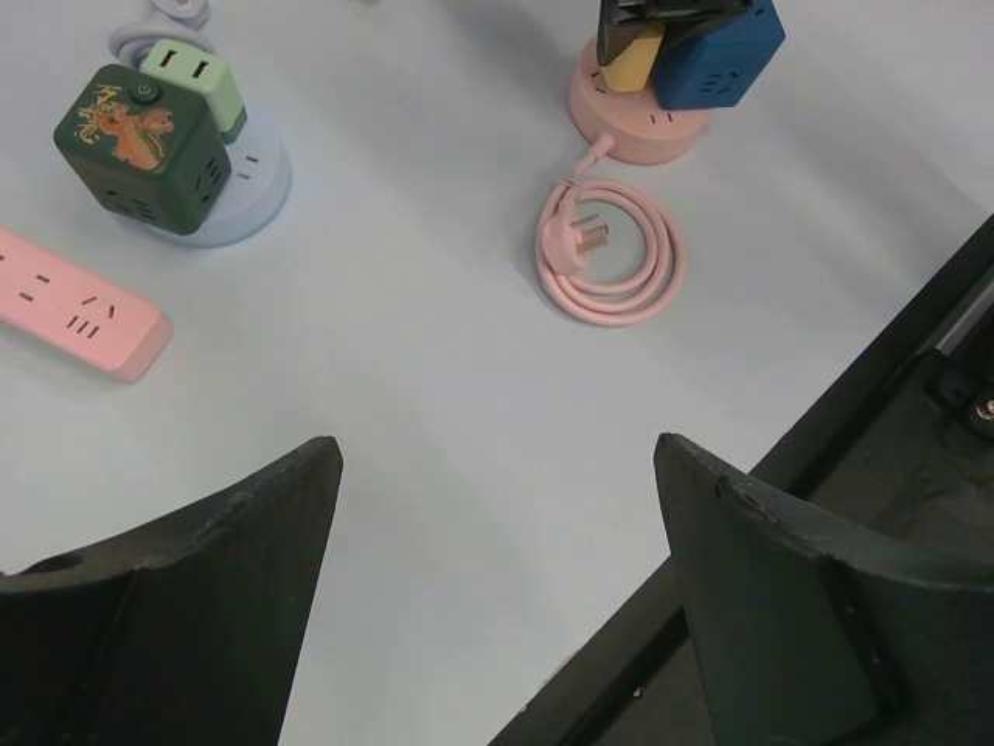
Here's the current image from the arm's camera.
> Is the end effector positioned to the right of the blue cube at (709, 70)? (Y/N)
N
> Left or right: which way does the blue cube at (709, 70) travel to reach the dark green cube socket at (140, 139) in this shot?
left
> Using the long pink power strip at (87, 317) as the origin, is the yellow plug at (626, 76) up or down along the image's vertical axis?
up
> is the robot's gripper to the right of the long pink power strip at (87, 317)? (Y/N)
Y
